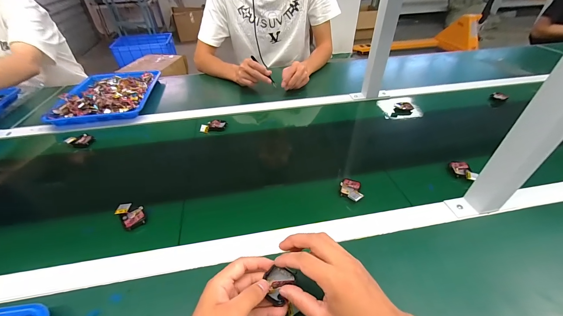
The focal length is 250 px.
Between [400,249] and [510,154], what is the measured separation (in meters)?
0.215

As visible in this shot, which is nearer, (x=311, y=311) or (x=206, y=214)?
(x=311, y=311)

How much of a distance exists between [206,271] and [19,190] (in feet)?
4.770

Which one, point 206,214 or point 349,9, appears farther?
point 349,9

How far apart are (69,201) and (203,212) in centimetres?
147.4

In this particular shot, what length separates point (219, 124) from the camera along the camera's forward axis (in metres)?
0.635

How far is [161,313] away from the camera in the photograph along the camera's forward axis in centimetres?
32.5

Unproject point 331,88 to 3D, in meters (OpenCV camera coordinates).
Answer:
(0.173, -0.238, 0.845)

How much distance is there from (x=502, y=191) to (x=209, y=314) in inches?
17.90

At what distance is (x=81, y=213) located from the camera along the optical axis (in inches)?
60.10

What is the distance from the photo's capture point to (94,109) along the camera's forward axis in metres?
0.661

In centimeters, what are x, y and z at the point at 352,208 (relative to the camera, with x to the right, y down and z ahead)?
(13.3, 9.4, 46.0)

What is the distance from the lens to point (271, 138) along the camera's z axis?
1114 mm

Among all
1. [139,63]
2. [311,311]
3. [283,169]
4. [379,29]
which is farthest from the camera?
[139,63]

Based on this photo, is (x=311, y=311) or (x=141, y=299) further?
(x=141, y=299)

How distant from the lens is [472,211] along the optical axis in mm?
426

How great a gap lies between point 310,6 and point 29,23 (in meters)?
0.901

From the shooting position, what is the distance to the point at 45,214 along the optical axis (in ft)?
4.512

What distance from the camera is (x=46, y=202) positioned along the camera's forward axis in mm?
1374

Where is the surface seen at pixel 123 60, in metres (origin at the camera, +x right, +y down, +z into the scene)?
(-1.403, -0.868, 2.194)

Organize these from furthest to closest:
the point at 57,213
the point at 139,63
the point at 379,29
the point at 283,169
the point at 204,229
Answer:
the point at 139,63
the point at 57,213
the point at 283,169
the point at 379,29
the point at 204,229

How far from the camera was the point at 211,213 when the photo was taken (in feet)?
1.532

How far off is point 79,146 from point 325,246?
2.076ft
